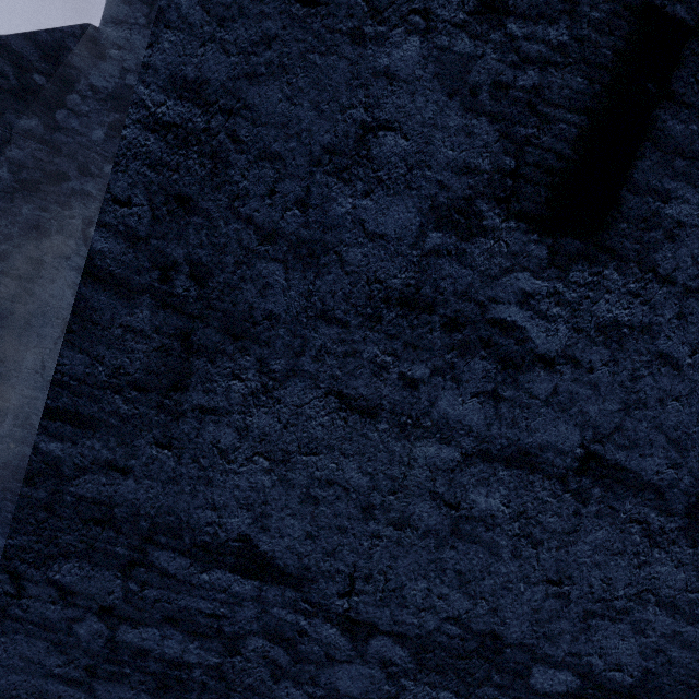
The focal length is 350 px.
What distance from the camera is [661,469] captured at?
146 cm

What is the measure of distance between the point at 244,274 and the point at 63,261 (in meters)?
3.75

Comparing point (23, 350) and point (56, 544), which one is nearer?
point (56, 544)

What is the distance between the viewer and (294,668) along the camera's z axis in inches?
62.6

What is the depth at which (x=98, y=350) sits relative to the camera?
1.42 meters

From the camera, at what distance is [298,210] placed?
4.43ft

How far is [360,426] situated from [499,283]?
800 mm

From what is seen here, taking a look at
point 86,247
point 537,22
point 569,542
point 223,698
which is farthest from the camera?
point 86,247

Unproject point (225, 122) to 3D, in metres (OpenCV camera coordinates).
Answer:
(-0.47, -0.85, 1.32)

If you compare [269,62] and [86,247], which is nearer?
[269,62]

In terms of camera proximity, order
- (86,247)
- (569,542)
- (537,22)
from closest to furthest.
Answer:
(537,22)
(569,542)
(86,247)

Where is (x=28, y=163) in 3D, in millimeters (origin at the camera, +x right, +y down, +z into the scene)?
(-3309, -1922, 3607)

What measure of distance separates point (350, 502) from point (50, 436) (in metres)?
1.29

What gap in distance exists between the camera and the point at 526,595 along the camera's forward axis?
1538 millimetres

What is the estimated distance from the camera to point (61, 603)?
1.56 metres

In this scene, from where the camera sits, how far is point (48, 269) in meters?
3.87

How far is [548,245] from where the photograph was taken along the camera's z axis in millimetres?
1359

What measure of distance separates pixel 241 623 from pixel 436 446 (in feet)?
3.88

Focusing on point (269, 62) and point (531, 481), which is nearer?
point (269, 62)

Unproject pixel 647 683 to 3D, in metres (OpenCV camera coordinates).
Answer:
(1.35, 1.51, 1.58)

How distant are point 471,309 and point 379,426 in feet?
1.98

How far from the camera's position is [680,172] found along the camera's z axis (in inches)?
52.1

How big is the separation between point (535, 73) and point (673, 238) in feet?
2.69
